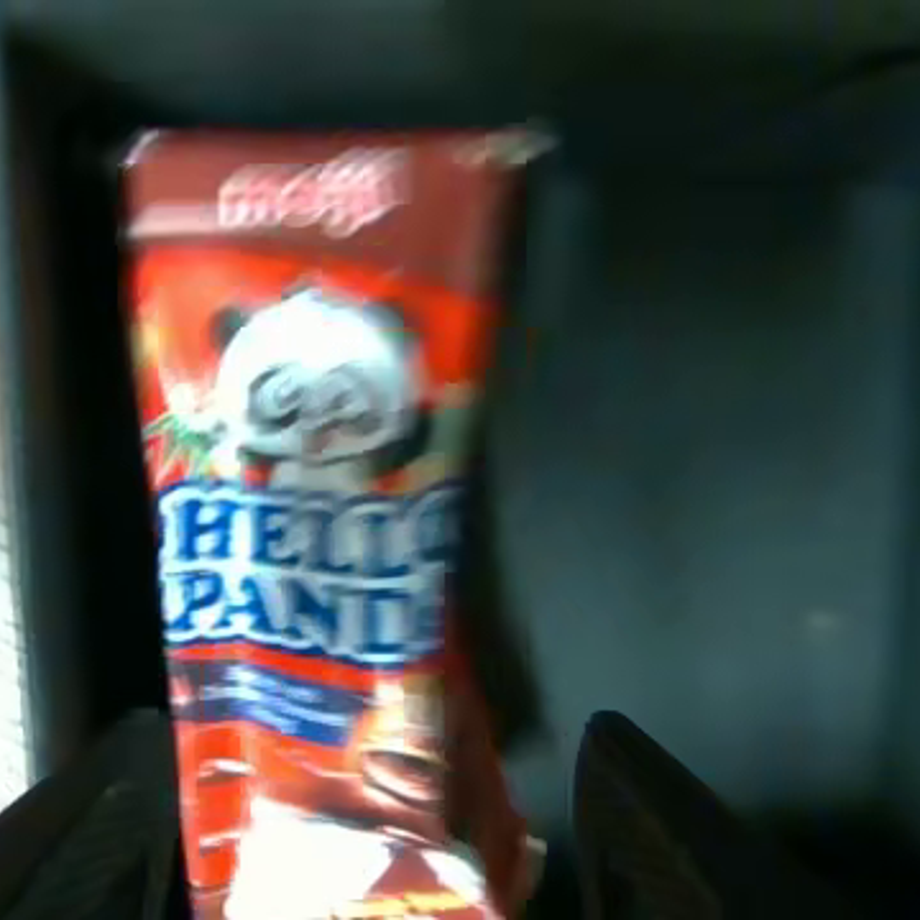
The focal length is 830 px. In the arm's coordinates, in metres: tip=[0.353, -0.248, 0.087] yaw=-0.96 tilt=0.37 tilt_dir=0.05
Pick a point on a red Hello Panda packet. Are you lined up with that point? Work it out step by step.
Red Hello Panda packet: pixel (325, 486)
Going straight down, the gripper lands at: (314, 637)
Offset right in the picture ≈ 0.001 m
Offset up in the picture ≈ 0.025 m
Picture right, in the arm's axes = (cos(yaw), sin(yaw)) = (cos(-0.96), sin(-0.96)) = (0.574, -0.819)
Picture up, in the arm's axes = (-sin(yaw), cos(yaw)) = (0.819, 0.574)
Move = offset right × picture right + offset up × picture up = 0.001 × (0.574, -0.819) + 0.025 × (0.819, 0.574) = (0.021, 0.014) m
Target = tip + move = (0.353, -0.248) + (0.021, 0.014) = (0.374, -0.234) m
Length of the move = √(0.021² + 0.014²) = 0.025 m
Lined up (within 0.02 m)? 0.025 ≥ 0.02, so no
